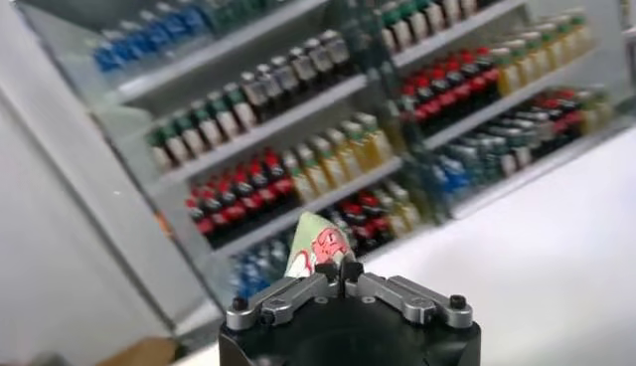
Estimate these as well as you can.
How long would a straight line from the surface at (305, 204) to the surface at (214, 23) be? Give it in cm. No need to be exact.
76
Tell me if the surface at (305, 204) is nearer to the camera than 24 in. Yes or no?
no
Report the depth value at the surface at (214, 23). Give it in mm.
1186
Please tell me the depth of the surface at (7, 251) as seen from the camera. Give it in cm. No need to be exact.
178
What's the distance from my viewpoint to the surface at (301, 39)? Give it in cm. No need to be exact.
147
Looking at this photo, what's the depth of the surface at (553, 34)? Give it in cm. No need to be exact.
136
